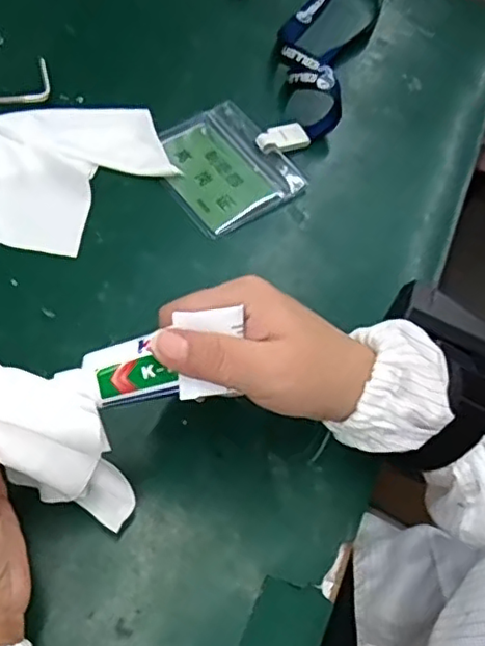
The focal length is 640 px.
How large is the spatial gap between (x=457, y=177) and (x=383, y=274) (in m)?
0.110

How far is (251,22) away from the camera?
0.555 metres

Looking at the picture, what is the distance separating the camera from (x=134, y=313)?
0.399 metres

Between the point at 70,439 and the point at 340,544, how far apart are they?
160 mm

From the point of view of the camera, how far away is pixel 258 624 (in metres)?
0.304

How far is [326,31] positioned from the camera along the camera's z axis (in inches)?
22.27

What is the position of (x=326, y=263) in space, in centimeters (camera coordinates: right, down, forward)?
(5.4, -3.7, 43.1)

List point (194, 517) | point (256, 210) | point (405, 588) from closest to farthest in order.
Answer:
1. point (194, 517)
2. point (256, 210)
3. point (405, 588)

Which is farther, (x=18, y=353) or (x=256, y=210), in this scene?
(x=256, y=210)

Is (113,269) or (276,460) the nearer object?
(276,460)

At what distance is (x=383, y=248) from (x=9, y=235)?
0.245 m

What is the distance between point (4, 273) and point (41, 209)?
5.4 centimetres

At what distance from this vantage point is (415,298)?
377mm

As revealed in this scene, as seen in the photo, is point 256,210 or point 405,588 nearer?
point 256,210

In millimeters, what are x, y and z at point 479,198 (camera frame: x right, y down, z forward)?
(417, -215, 1223)

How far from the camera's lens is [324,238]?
1.457 ft

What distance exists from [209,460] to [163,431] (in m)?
0.030

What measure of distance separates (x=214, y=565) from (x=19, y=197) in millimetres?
270

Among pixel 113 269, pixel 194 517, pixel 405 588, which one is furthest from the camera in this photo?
pixel 405 588

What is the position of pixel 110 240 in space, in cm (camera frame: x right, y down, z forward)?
(-8.7, -5.3, 42.4)

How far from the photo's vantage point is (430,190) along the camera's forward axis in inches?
18.67

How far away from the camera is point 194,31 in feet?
1.770

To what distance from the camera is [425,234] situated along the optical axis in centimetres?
45.3
